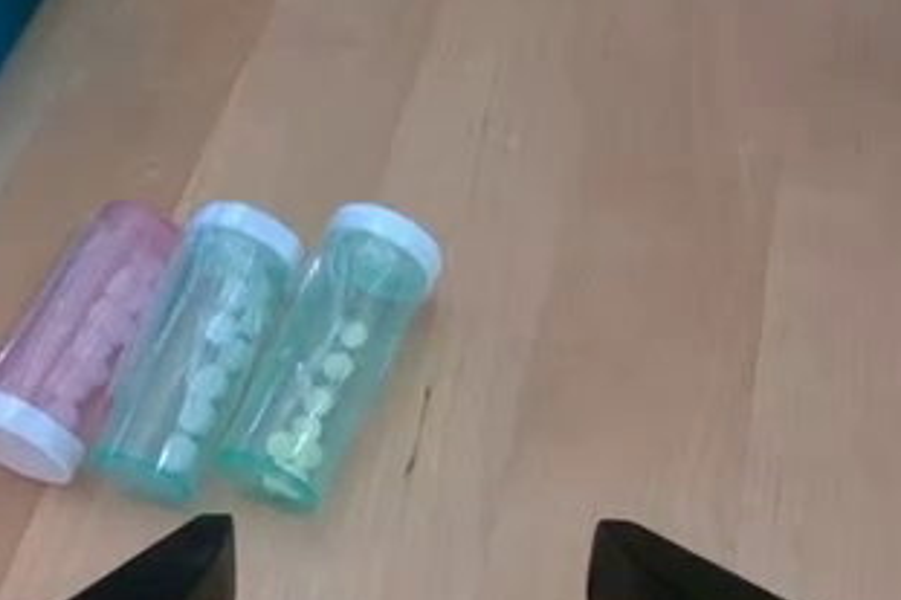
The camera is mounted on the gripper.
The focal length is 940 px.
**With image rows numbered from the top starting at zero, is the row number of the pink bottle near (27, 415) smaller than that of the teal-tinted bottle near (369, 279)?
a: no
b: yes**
a

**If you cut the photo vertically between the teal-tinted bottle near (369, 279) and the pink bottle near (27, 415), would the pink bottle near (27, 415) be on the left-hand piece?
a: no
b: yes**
b

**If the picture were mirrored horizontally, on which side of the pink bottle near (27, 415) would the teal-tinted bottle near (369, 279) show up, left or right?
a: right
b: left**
b

